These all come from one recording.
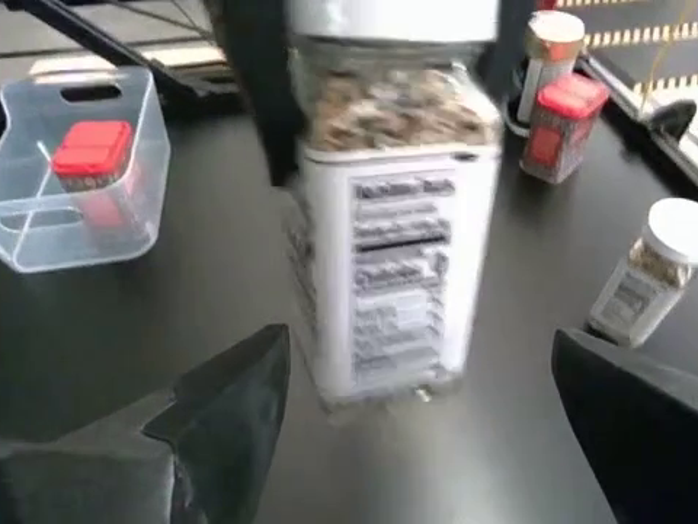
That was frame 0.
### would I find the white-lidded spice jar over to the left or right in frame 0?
right

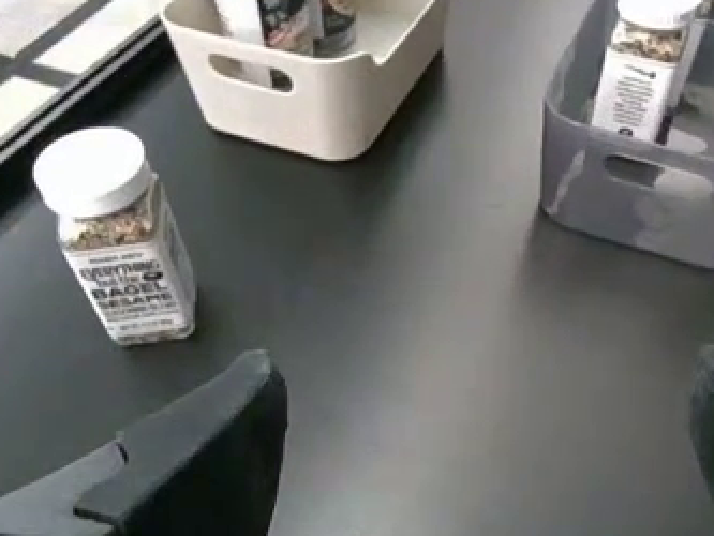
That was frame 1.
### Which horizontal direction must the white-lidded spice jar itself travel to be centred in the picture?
right

